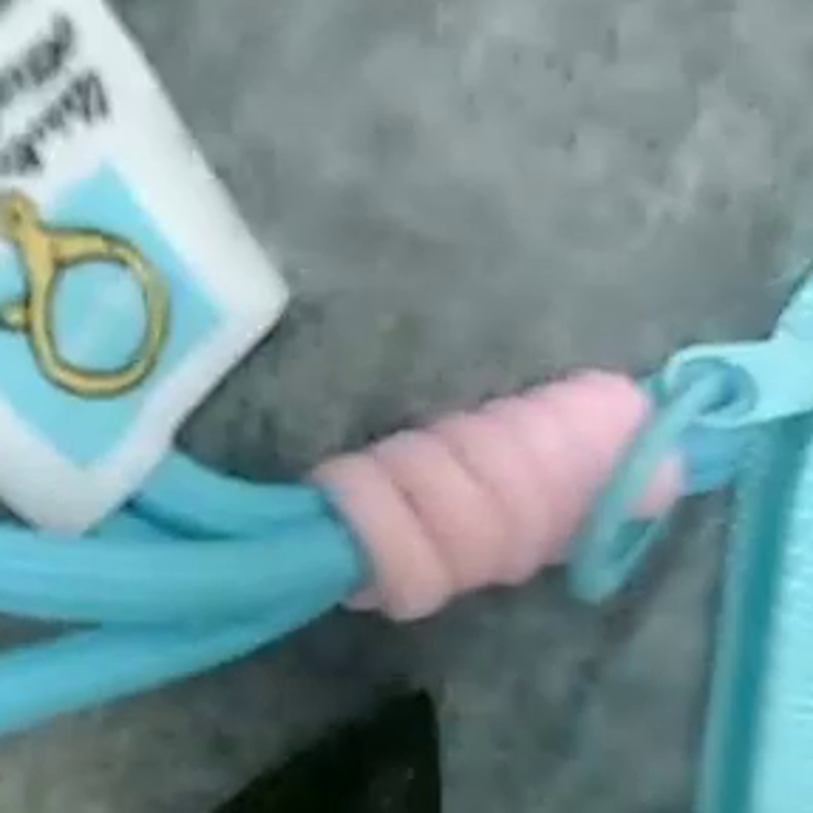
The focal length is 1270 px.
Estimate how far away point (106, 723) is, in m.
0.11
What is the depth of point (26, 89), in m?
0.09
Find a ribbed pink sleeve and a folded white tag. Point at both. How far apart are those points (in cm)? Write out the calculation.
Ribbed pink sleeve: at (485, 494), depth ~ 11.0 cm
Folded white tag: at (24, 245), depth ~ 9.1 cm
Offset in the image plane ~ 3.6 cm
Depth offset = 11.0 - 9.1 = 1.9 cm
Distance = sqrt(offset in the image plane**2 + depth offset**2) = sqrt(3.6**2 + 1.9**2) = 4.1 cm
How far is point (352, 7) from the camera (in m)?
0.10
